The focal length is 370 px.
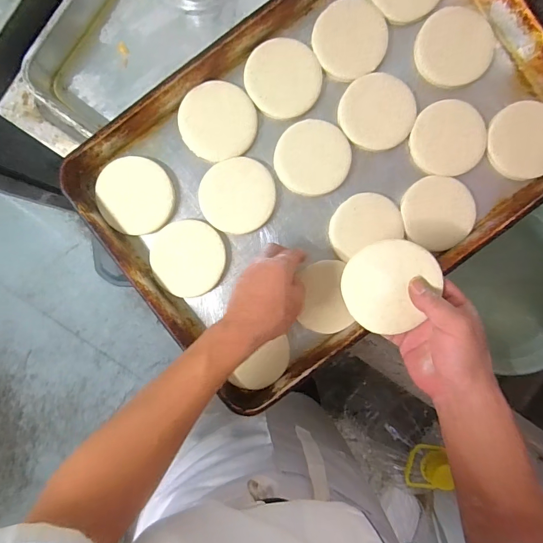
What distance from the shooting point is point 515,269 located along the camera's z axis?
2.576ft

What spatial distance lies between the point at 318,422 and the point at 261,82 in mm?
667

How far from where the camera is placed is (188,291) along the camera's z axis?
508 mm

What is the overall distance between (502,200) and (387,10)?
0.309 meters

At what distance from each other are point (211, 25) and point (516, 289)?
2.474ft

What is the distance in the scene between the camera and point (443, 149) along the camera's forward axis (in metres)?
0.529

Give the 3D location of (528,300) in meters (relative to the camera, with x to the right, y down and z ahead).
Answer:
(0.527, 0.063, 0.781)

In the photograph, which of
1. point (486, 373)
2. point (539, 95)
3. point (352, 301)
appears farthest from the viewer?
point (539, 95)

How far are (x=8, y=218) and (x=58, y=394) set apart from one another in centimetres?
65.1

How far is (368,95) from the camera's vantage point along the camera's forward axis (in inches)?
20.68

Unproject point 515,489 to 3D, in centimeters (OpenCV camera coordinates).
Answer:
(21.9, 19.7, 33.3)

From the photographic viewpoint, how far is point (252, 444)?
590 millimetres

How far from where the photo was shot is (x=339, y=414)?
1.340 m

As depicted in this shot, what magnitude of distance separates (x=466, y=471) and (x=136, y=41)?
27.39 inches

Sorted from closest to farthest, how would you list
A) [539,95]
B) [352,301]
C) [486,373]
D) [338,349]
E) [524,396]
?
1. [486,373]
2. [352,301]
3. [338,349]
4. [539,95]
5. [524,396]

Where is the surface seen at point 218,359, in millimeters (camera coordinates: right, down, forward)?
(-52, 86, 357)

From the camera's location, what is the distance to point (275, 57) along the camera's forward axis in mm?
516

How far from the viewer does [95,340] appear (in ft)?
4.305

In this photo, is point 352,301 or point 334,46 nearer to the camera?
point 352,301

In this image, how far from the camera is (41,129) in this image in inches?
21.65

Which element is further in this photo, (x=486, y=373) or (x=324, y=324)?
(x=324, y=324)

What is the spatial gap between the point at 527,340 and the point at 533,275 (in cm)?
13.3

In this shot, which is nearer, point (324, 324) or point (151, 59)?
point (324, 324)
